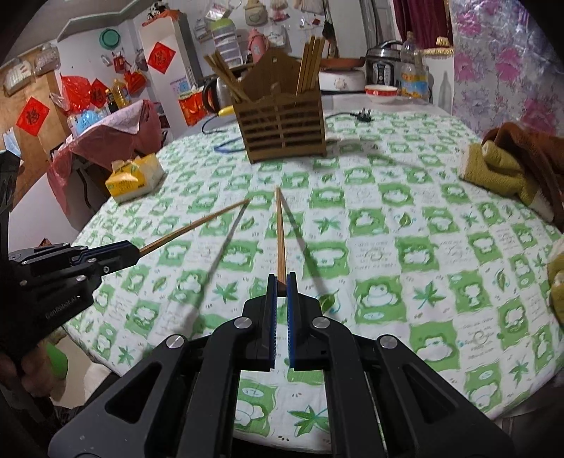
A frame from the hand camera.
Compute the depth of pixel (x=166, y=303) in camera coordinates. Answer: approx. 0.197 m
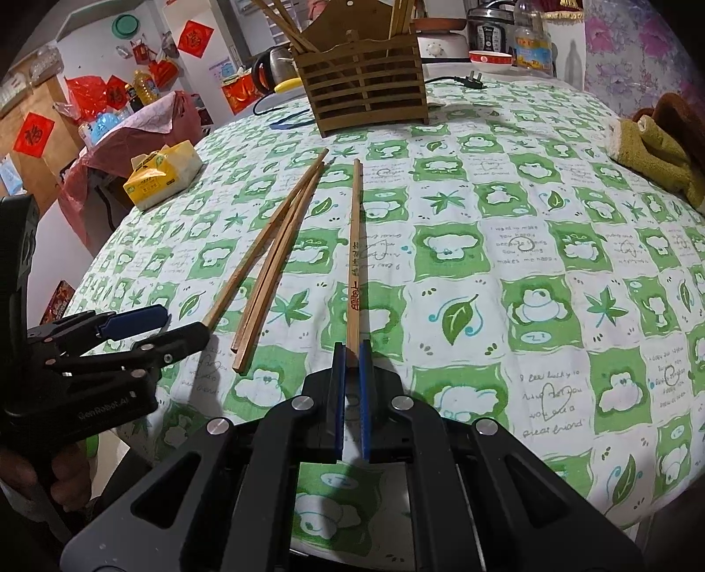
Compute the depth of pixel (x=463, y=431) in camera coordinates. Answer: approx. 0.069 m
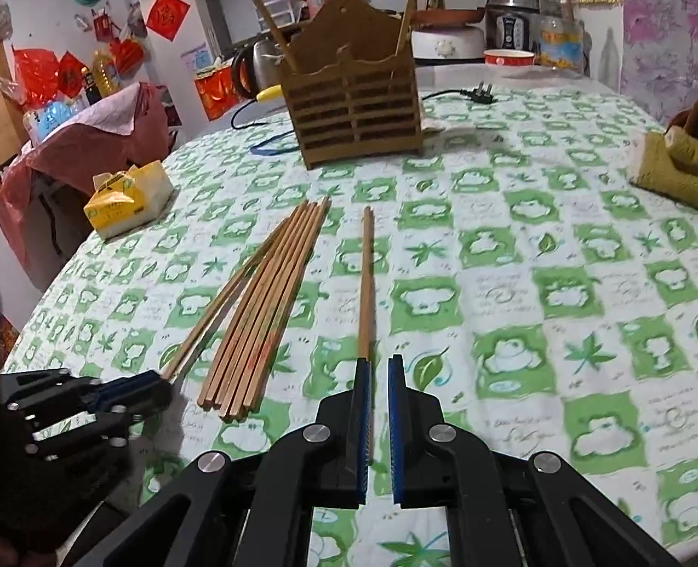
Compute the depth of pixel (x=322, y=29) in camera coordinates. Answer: approx. 0.311 m
